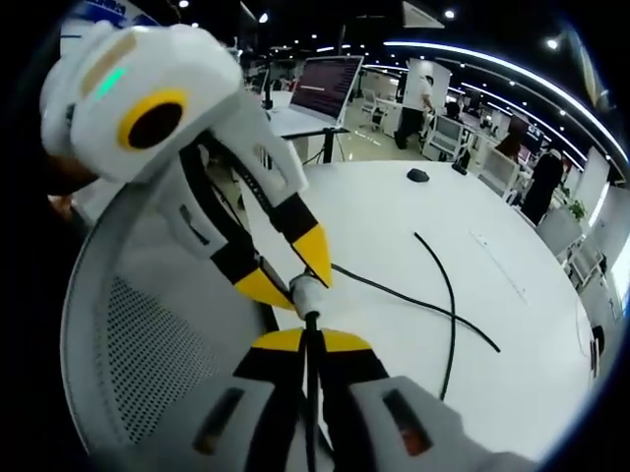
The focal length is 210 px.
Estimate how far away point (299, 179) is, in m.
0.108
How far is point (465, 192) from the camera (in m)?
0.681
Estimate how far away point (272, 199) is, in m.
0.107
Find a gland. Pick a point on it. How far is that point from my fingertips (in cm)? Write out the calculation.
Where the fingertips would meet: pixel (321, 333), depth: about 12.5 cm
Gland: pixel (304, 291), depth: about 12.4 cm
Forward = object depth - fingertip depth = 12.4 - 12.5 = -0.1 cm
Right of the fingertips: about -1.0 cm
Down from the fingertips: about -3.0 cm
Distance = sqrt(forward^2 + right^2 + down^2) = sqrt((-0.1)^2 + (-1.0)^2 + (-3.0)^2) = 3.2 cm
